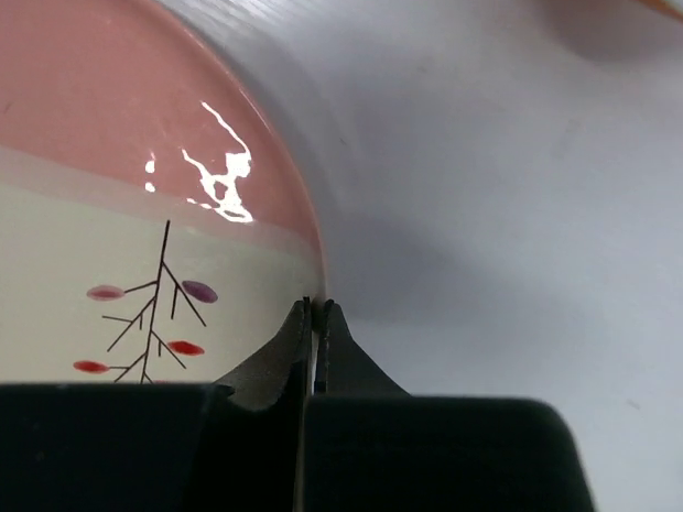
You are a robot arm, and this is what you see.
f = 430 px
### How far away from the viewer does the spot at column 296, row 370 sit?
About 87 mm

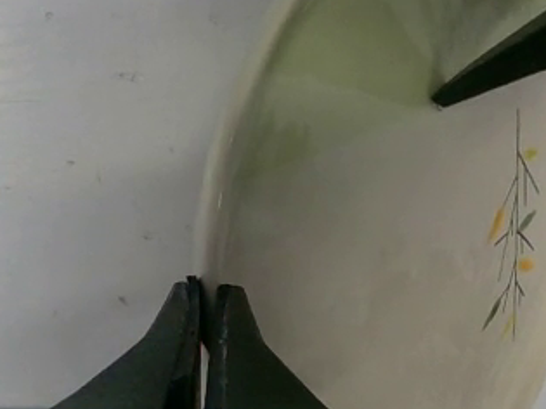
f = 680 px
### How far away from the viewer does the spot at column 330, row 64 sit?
About 169 mm

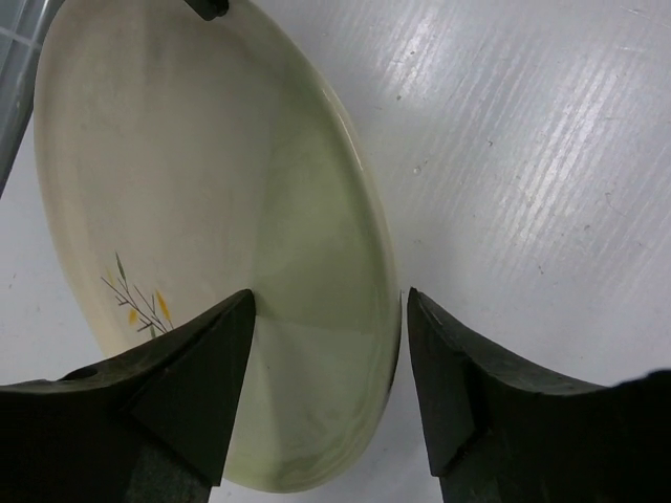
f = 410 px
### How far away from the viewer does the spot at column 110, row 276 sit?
About 200 mm

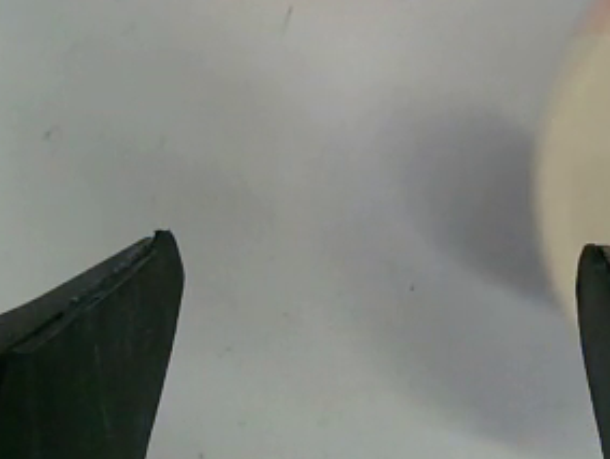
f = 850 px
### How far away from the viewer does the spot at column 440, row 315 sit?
About 480 mm

